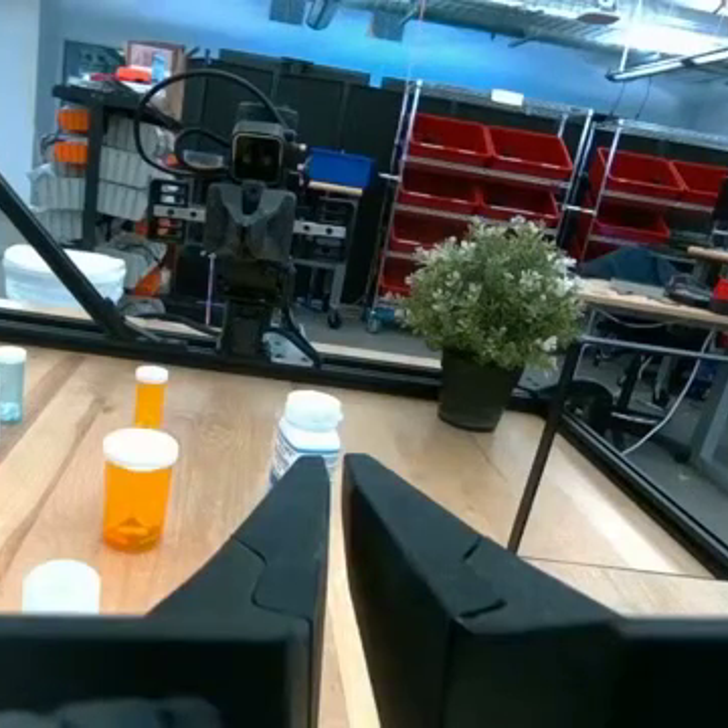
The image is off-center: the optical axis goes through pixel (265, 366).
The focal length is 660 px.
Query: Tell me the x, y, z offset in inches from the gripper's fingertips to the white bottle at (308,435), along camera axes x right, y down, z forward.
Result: (0.7, 1.2, 13.9)
